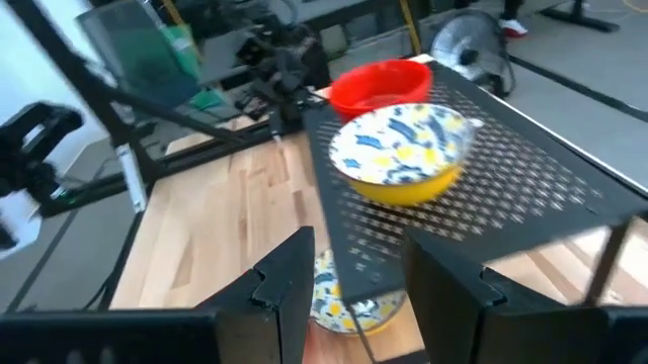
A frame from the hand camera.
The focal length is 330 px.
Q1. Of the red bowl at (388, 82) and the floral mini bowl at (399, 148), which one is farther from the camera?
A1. The red bowl.

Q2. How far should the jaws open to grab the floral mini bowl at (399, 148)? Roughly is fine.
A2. 12 cm.

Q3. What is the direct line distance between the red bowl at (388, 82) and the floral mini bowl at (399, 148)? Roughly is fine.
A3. 14 cm.

